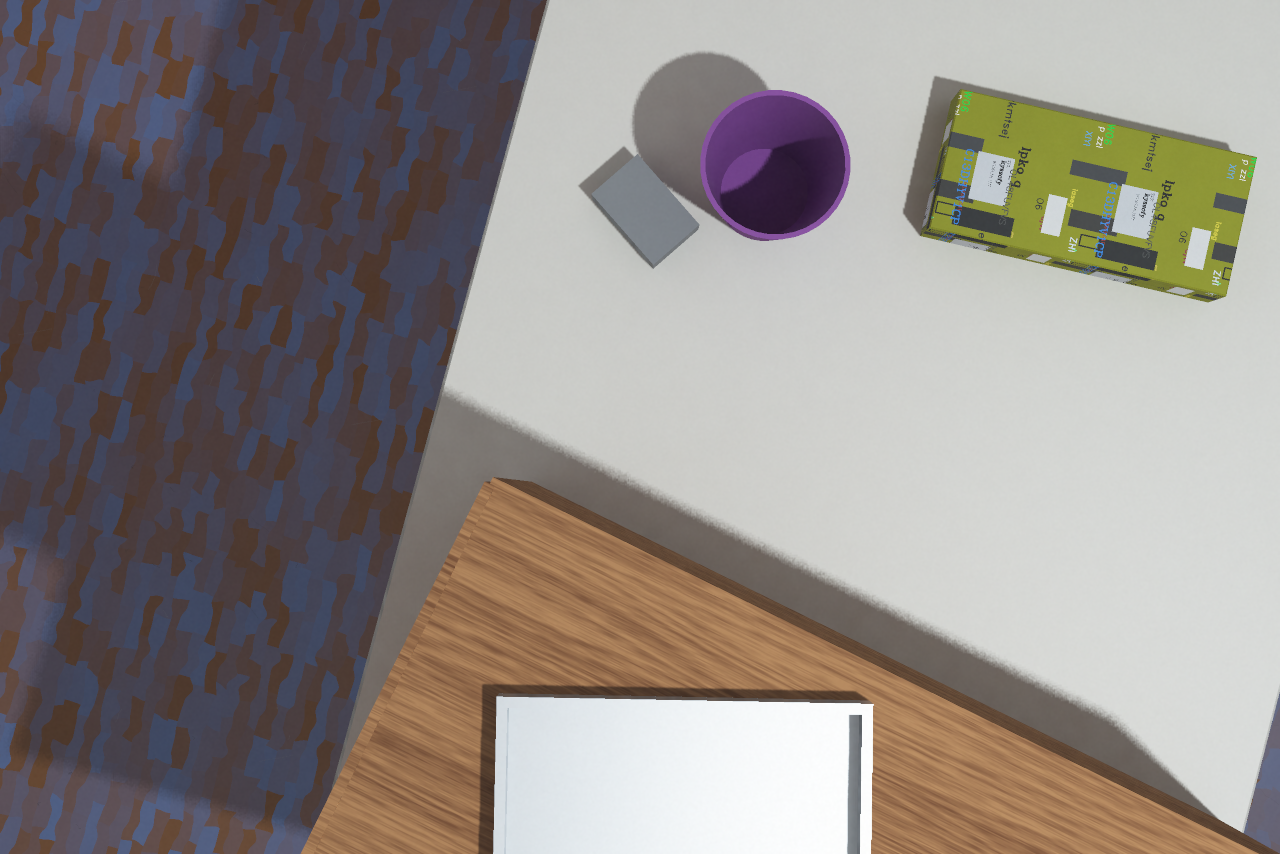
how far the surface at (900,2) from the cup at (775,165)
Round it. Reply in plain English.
Best guess: 13 cm.
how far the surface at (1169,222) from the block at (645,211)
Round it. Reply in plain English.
Best guess: 32 cm.
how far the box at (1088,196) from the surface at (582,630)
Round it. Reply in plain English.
Best guess: 47 cm.
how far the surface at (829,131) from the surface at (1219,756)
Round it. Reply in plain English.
Best guess: 46 cm.
